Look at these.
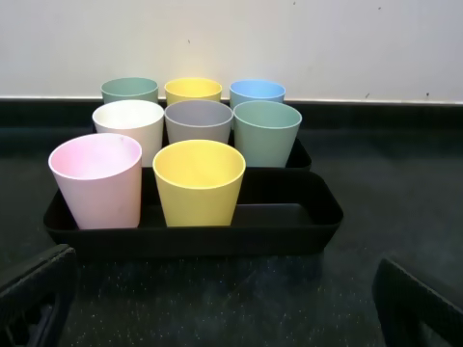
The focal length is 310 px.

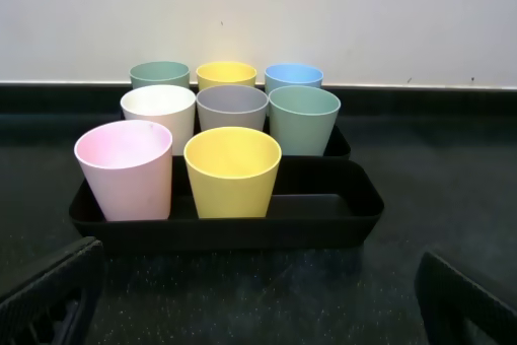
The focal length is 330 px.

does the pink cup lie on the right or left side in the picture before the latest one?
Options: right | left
left
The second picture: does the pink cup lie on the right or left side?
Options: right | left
left
